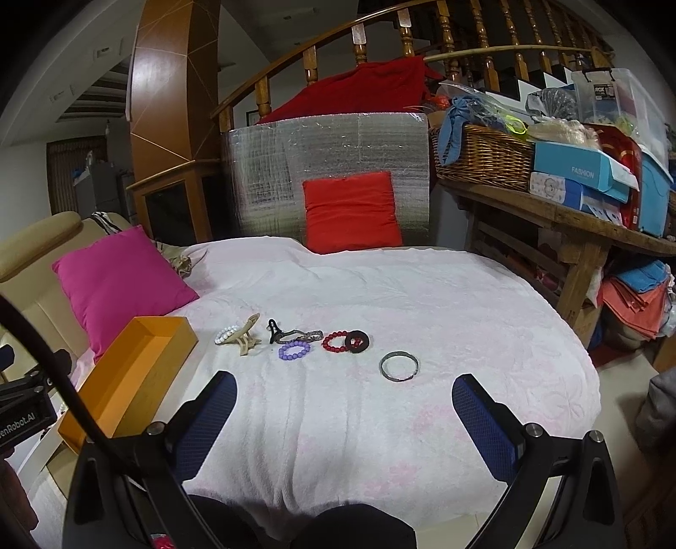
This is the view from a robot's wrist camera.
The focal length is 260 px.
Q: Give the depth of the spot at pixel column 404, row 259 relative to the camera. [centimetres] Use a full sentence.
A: The spot at pixel column 404, row 259 appears at a camera distance of 81.9 cm.
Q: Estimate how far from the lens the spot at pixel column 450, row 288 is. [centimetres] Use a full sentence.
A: From the viewpoint of this photo, the spot at pixel column 450, row 288 is 61.4 cm away.
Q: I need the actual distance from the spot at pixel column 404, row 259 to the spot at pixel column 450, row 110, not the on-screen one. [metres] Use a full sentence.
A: Measured in 3D, the distance from the spot at pixel column 404, row 259 to the spot at pixel column 450, row 110 is 0.579 m.
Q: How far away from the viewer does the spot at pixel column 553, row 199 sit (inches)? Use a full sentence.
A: From where the picture was taken, the spot at pixel column 553, row 199 is about 22.0 in away.
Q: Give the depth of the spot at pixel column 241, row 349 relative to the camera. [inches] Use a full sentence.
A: From the lens, the spot at pixel column 241, row 349 is about 18.7 in away.
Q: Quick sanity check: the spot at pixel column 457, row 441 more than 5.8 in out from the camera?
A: Yes.
